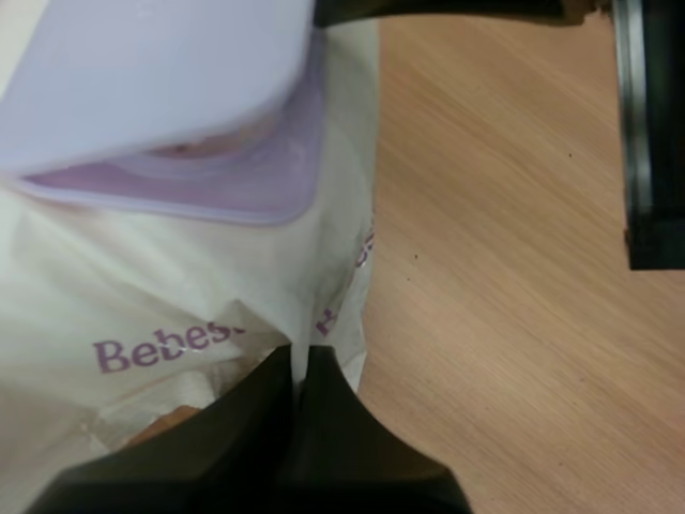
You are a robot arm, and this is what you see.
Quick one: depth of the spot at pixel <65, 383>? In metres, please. Around 0.132 m
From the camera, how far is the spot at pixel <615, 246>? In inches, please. Around 9.6 in
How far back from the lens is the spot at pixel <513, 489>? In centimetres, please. Around 16.2 cm
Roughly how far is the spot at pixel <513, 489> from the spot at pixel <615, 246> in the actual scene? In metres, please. Around 0.157 m
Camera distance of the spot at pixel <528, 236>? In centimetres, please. Around 22.4 cm
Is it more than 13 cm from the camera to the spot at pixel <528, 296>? Yep
